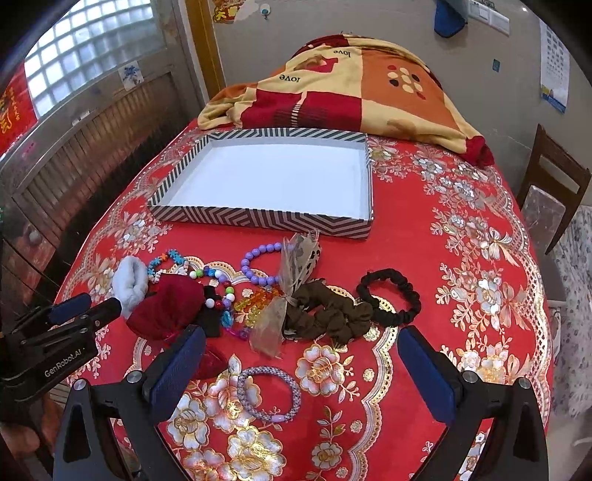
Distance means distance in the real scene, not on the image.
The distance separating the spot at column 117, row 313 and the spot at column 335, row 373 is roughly 8 inches.
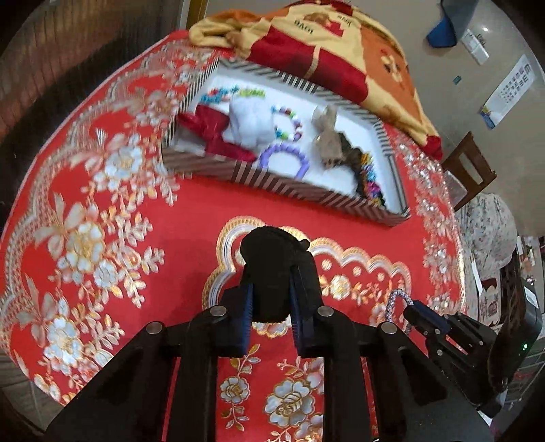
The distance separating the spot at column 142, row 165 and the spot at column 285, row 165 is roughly 7 inches.
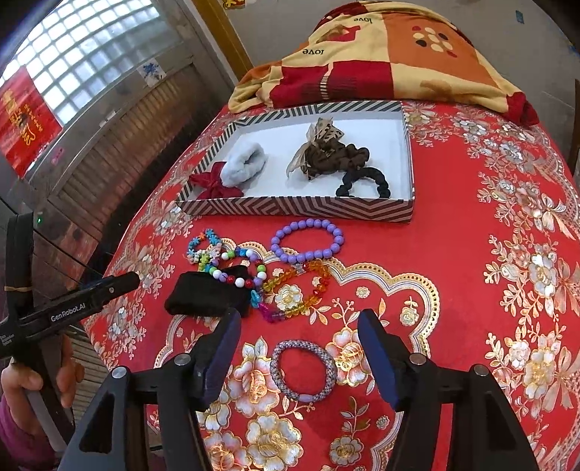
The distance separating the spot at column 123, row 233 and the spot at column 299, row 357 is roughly 23 inches.
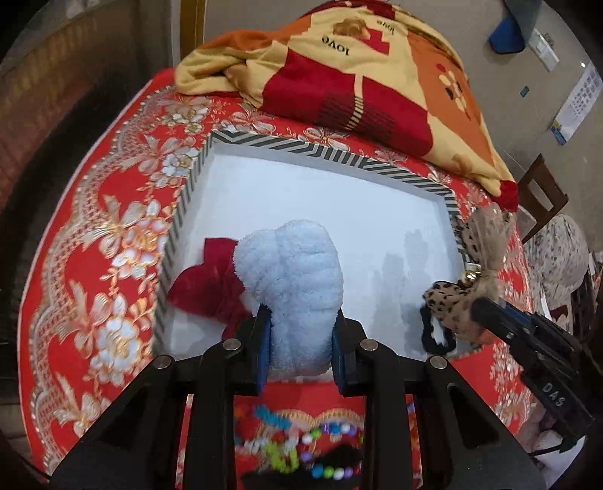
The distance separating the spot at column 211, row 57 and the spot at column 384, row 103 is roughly 11 inches.
